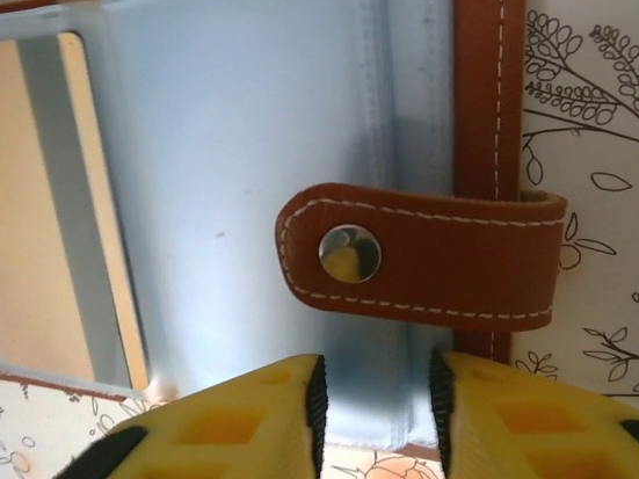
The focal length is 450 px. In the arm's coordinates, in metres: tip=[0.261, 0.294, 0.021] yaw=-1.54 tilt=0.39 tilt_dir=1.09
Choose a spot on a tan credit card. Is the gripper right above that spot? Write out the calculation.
Tan credit card: pixel (67, 316)
Going straight down, the gripper lands at: (380, 372)
Error right in the image ≈ -0.084 m
Error up in the image ≈ 0.001 m
Image right, in the arm's axes = (cos(yaw), sin(yaw)) = (cos(-1.54), sin(-1.54)) = (0.031, -1.000)
Image up, in the arm's axes = (-sin(yaw), cos(yaw)) = (1.000, 0.031)
Move = error right × image right + error up × image up = -0.084 × (0.031, -1.000) + 0.001 × (1.000, 0.031) = (-0.002, 0.084) m
Goal = tip + move = (0.261, 0.294) + (-0.002, 0.084) = (0.259, 0.378) m
Distance to move = √((-0.002)² + 0.084²) = 0.084 m
Lined up (within 0.02 m)? 0.084 ≥ 0.02, so no
